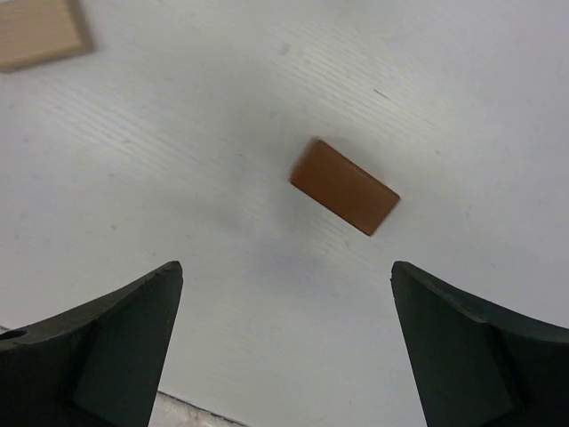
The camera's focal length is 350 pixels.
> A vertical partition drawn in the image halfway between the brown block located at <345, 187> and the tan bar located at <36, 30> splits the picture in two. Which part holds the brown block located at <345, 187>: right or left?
right
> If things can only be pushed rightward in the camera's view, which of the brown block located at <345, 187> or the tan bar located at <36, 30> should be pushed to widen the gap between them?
the brown block
